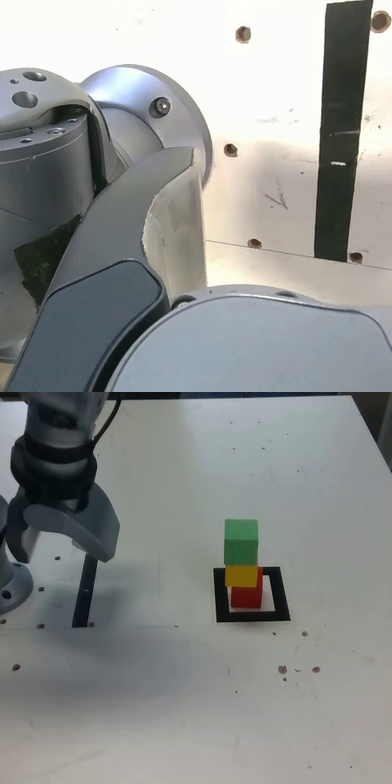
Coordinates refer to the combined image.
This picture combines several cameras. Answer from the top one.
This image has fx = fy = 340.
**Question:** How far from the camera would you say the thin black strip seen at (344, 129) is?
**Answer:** The thin black strip seen at (344, 129) sits about 183 millimetres away.

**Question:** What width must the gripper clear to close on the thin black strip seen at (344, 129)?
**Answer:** 21 millimetres, roughly.

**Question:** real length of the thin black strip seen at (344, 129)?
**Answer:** My estimate is 150 millimetres.

